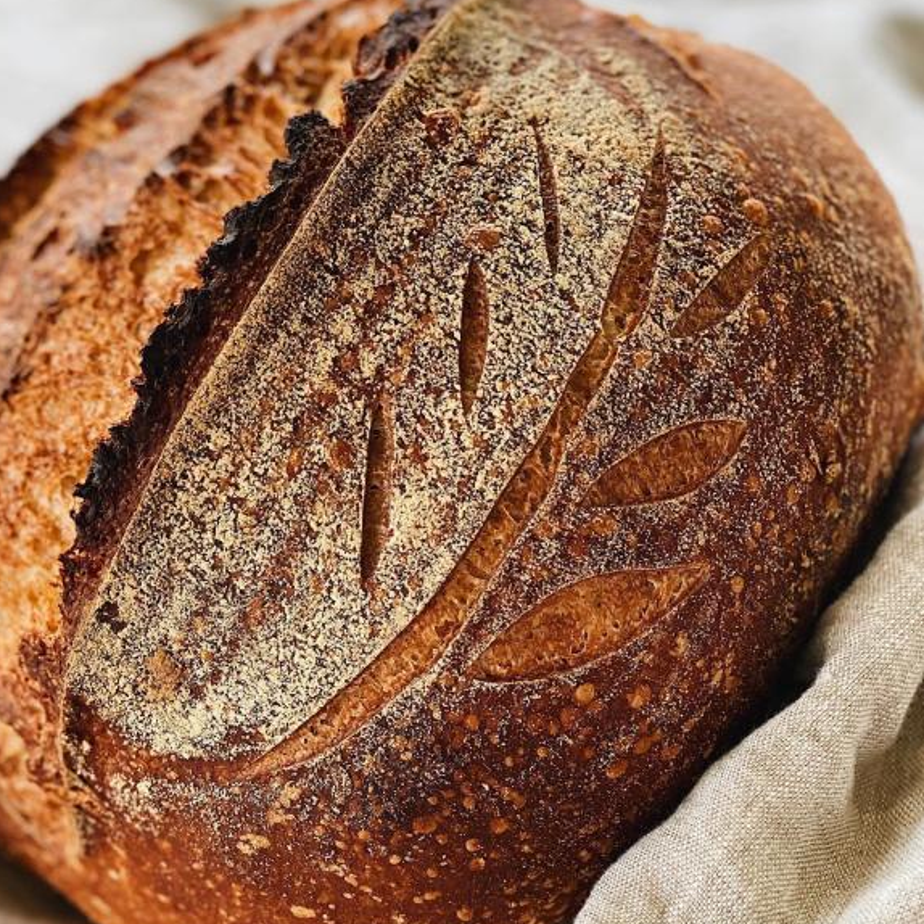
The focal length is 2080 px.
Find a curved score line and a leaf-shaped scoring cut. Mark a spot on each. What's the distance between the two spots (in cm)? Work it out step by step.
Curved score line: at (499, 519), depth ≈ 43.1 cm
Leaf-shaped scoring cut: at (588, 623), depth ≈ 43.5 cm
Gap in the image plane ≈ 2.9 cm
Depth gap = 43.5 - 43.1 = 0.4 cm
Total distance = √(gap in the image plane² + depth gap²) = √(2.9² + 0.4²) = 2.9 cm
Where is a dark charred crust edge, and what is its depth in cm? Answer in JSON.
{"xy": [235, 287], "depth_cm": 44.5}
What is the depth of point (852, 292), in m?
0.468
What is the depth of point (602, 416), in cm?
43.3
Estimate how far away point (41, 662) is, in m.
0.464
